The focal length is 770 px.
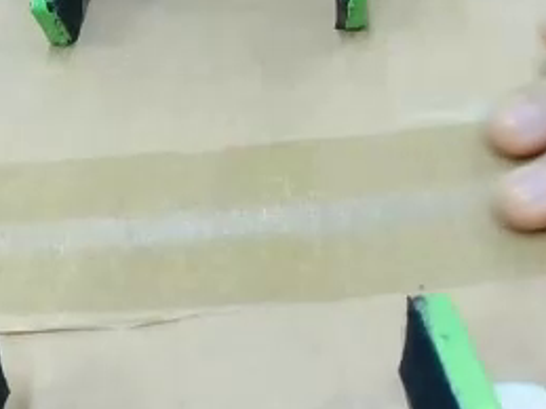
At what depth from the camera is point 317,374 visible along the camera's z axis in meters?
0.176

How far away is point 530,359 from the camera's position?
0.168 m

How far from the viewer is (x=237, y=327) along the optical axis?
18.4 cm

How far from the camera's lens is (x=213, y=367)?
179mm

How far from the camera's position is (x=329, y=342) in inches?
7.08

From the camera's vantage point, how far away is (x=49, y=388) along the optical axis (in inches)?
6.98

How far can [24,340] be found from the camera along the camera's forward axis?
0.185 metres

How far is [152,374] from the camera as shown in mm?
179
